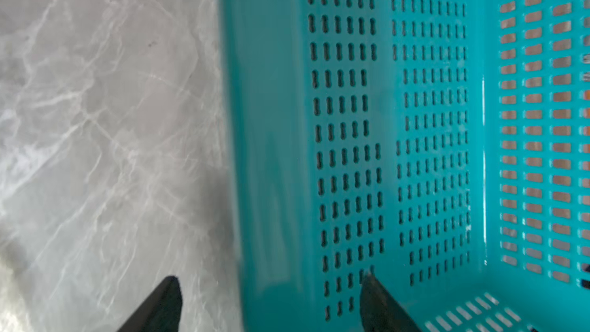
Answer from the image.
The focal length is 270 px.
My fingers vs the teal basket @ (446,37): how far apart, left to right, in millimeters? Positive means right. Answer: 130
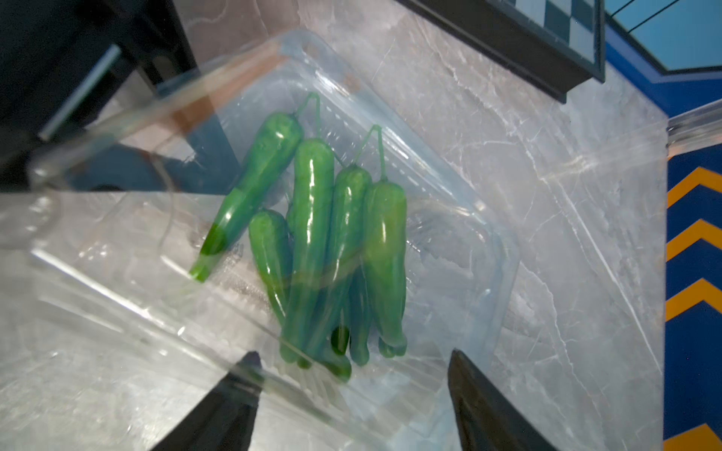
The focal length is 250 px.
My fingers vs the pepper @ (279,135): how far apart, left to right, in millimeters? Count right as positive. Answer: -40
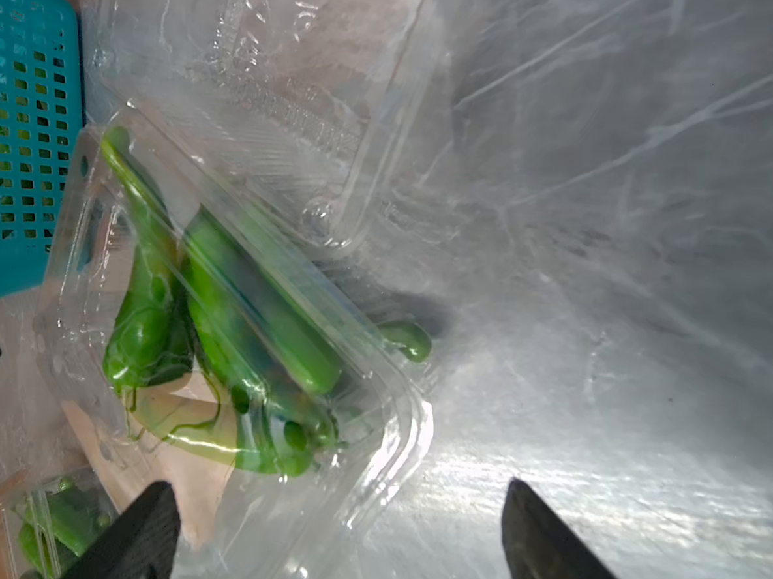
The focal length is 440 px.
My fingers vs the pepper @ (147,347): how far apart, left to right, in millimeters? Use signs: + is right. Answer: -87
